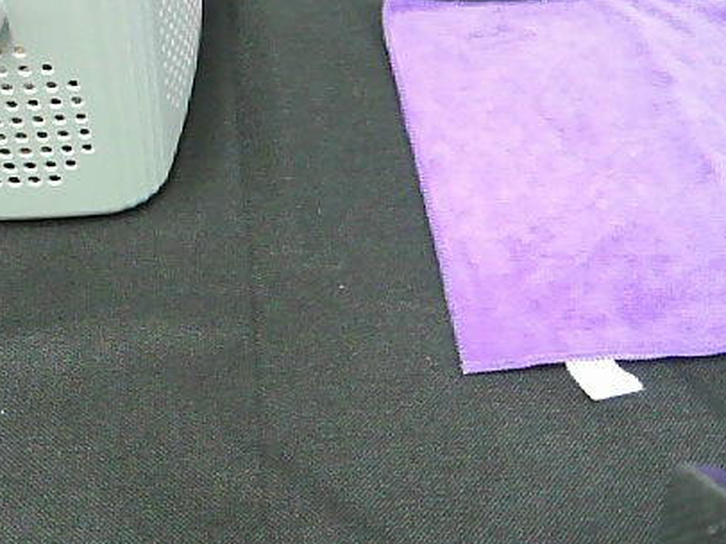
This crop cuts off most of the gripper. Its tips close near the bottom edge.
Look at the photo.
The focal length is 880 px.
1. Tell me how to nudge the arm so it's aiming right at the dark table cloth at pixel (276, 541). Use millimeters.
You'd go 9 mm left and 154 mm down.
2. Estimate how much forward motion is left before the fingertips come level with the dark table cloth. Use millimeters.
The dark table cloth is 211 mm ahead.
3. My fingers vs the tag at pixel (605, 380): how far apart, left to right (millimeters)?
Probably 150 mm right.
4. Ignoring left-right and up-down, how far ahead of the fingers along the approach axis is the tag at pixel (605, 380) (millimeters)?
Approx. 286 mm.
